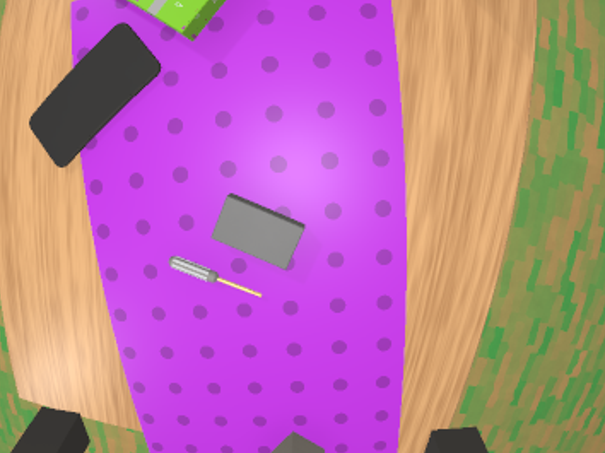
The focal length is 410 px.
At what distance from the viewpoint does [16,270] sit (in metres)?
0.41

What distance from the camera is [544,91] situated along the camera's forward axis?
1119mm

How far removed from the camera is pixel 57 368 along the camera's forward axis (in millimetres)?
437

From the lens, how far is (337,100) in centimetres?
36.8

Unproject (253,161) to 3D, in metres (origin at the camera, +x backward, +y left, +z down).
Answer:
(-0.381, 0.045, -0.062)

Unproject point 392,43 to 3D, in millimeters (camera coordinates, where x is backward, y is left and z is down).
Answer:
(-356, -85, -174)

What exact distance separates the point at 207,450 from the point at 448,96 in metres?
0.49

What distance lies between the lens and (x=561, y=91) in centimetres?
111.5

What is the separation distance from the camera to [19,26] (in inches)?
13.99

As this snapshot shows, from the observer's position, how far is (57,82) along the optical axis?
0.37 metres

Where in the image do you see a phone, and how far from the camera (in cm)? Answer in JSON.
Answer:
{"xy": [93, 93], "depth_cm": 36.2}

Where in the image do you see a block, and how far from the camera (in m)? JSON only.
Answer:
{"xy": [257, 231], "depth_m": 0.371}

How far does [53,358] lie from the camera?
1.425 ft

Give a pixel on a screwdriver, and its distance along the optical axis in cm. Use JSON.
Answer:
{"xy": [204, 272], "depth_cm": 39.1}
